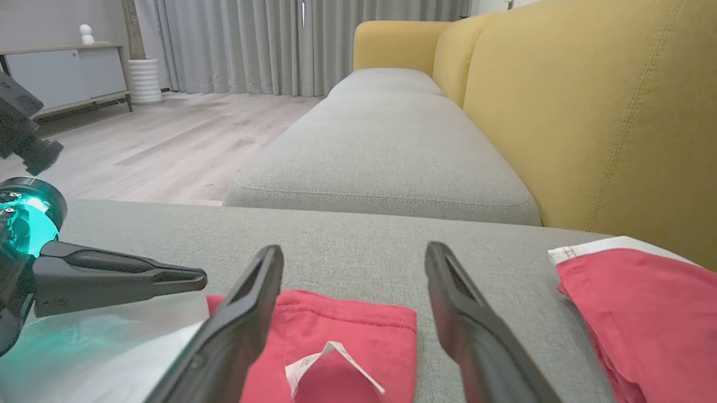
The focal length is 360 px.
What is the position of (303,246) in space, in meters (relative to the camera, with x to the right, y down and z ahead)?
(-0.053, 0.044, 0.338)

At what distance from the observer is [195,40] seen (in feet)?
11.54

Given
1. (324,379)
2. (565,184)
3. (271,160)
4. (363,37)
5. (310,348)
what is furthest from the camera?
(363,37)

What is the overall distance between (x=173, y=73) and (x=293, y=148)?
3637 millimetres

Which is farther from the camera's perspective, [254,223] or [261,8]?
[261,8]

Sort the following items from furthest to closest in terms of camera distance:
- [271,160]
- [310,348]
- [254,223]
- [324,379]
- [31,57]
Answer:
[31,57] → [271,160] → [254,223] → [310,348] → [324,379]

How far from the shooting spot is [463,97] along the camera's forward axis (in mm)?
1544

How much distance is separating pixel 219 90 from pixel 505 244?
385.2 centimetres

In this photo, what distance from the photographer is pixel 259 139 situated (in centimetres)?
211.6

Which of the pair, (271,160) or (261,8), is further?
(261,8)

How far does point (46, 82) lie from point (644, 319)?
2784 mm

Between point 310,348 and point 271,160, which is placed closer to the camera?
point 310,348

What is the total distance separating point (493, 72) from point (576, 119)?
1.974ft

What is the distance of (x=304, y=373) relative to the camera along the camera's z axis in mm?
172

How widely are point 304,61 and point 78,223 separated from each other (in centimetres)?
342.6

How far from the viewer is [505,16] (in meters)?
1.18

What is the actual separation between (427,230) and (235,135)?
1.99 meters

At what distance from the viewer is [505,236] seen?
1.284 feet

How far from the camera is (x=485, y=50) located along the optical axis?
1.24 meters

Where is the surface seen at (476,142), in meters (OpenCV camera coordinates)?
(0.270, -0.135, 0.832)

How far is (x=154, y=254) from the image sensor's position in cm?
31.1

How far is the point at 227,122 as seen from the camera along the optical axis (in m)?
2.48

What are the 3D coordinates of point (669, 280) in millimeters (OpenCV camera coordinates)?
(213, 54, 240)
